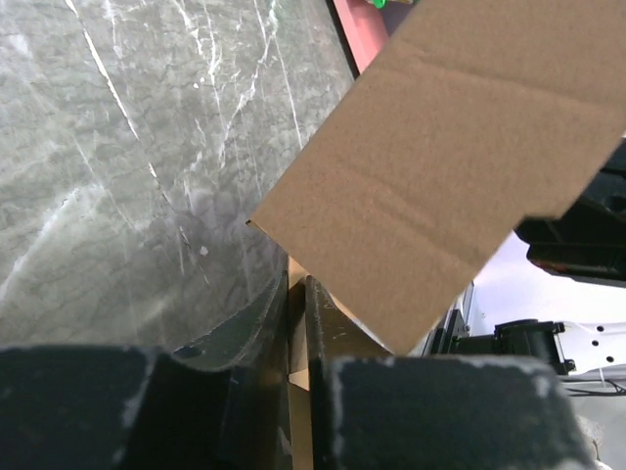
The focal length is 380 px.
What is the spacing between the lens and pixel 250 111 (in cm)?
31.9

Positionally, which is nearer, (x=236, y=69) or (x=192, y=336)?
(x=192, y=336)

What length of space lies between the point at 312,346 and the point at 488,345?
543mm

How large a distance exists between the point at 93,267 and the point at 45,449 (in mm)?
173

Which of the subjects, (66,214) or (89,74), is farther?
(89,74)

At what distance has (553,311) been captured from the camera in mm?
782

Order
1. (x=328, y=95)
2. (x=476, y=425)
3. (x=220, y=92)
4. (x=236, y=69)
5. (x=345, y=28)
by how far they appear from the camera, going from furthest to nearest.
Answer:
(x=345, y=28), (x=328, y=95), (x=236, y=69), (x=220, y=92), (x=476, y=425)

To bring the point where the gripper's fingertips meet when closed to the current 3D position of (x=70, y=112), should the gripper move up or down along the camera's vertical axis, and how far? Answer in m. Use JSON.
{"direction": "up", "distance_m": 0.081}

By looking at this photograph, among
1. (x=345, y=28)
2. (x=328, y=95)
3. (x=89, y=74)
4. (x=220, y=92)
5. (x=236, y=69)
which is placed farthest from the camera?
(x=345, y=28)

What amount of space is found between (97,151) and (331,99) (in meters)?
0.32

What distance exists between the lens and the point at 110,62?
217 mm

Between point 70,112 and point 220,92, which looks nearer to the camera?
point 70,112

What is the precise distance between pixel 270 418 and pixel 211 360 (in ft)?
0.16

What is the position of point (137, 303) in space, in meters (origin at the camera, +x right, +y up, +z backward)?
(-0.089, -0.033, -0.194)

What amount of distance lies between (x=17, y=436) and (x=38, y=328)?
156mm

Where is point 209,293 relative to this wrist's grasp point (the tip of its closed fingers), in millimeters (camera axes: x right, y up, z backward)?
(-57, -16, -85)

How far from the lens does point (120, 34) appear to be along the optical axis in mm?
227

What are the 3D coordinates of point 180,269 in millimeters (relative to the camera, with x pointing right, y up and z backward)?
(-76, -19, -221)

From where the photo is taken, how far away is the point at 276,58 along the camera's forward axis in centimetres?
37.6

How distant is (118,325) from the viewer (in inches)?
7.22

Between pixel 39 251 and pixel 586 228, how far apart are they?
261mm

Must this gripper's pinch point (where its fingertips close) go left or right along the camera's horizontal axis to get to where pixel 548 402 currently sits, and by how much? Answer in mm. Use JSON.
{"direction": "right", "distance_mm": 25}

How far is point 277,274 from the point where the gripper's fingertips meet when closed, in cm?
14.5

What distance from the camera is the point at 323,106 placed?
438 millimetres

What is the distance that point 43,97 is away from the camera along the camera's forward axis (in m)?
0.18

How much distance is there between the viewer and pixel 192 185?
24.5 cm

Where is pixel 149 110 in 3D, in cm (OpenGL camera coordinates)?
(-9.9, 7.7, -23.1)
